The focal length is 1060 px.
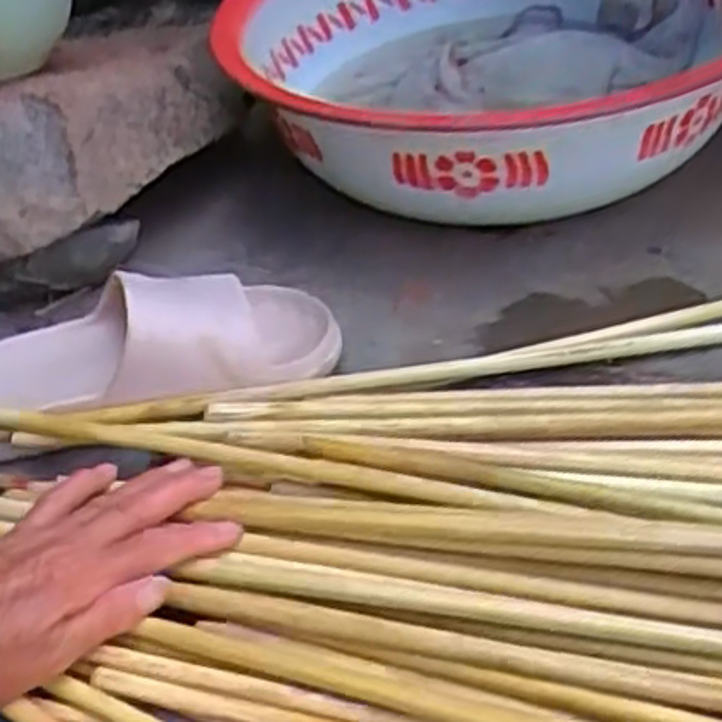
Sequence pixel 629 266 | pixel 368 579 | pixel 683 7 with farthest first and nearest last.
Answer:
1. pixel 683 7
2. pixel 629 266
3. pixel 368 579

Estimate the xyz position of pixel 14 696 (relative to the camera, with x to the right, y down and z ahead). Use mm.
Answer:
(-151, 146, 450)

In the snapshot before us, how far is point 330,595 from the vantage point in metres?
0.474

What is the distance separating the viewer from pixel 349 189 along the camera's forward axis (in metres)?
0.731

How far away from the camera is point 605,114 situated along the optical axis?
61.0 centimetres

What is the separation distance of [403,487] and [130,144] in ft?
1.217

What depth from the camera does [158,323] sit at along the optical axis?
0.596 m

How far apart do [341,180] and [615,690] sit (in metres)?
0.417

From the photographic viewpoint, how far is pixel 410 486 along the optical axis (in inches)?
19.61

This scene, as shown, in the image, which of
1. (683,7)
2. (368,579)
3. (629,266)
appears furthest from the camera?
(683,7)

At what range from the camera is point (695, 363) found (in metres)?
0.602

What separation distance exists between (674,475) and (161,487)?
0.246 meters

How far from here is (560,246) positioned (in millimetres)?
717

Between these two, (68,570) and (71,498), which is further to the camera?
(71,498)

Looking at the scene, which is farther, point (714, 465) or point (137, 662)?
point (714, 465)

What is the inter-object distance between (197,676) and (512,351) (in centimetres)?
26.8

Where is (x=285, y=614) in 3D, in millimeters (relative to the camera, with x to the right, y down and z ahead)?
(-34, 114, 471)

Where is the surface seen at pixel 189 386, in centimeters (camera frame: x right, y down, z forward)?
(-9.6, 1.4, 59.1)

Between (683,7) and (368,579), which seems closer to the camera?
(368,579)

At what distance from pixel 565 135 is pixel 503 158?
40 mm

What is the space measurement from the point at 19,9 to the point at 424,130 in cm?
34.8

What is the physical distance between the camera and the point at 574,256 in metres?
0.704

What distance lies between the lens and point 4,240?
670 mm
